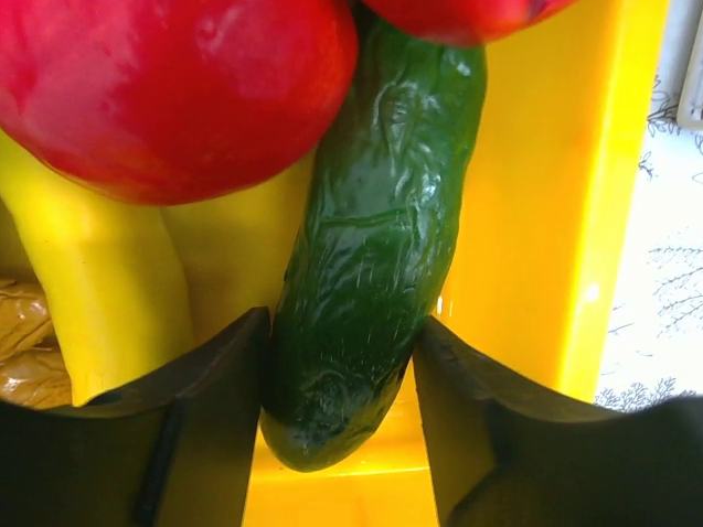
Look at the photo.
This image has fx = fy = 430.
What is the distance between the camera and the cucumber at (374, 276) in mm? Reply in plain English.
The camera sees the cucumber at (374, 276) at a depth of 102 millimeters.

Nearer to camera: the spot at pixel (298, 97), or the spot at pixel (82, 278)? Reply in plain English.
Comparing how far the spot at pixel (298, 97) and the spot at pixel (82, 278) are from the camera, the nearer is the spot at pixel (298, 97).

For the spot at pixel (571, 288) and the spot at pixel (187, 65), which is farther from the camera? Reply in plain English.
Looking at the spot at pixel (571, 288) and the spot at pixel (187, 65), the one further back is the spot at pixel (571, 288).

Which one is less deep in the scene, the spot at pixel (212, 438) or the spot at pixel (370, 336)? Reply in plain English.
Checking the spot at pixel (212, 438) against the spot at pixel (370, 336), the one with less depth is the spot at pixel (212, 438).

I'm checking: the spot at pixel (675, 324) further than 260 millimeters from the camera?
nope

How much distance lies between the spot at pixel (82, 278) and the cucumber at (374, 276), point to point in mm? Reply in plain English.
A straight line from the spot at pixel (82, 278) to the cucumber at (374, 276) would be 72 millimeters long.

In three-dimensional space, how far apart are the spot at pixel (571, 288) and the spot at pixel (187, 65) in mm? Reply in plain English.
Measured point to point, the spot at pixel (571, 288) and the spot at pixel (187, 65) are 88 millimeters apart.

